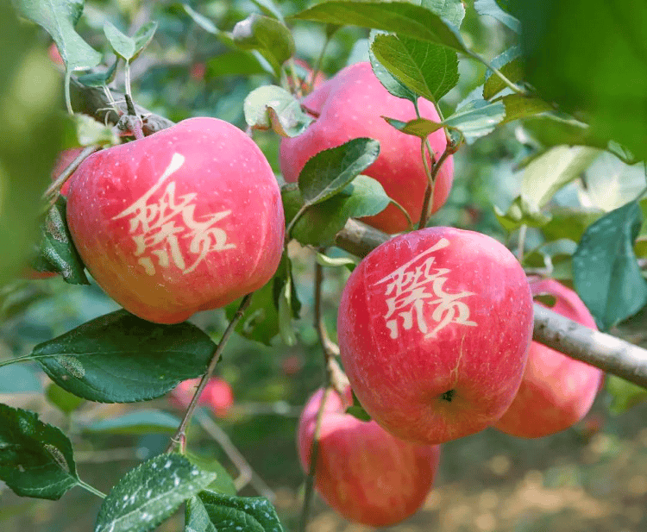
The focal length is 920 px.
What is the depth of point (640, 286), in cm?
41.3
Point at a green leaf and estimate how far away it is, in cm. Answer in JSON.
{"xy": [124, 359], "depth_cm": 38.7}
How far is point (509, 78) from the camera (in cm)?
37.0
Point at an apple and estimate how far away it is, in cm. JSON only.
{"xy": [178, 220], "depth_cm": 34.5}
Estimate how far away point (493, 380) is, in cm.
36.7
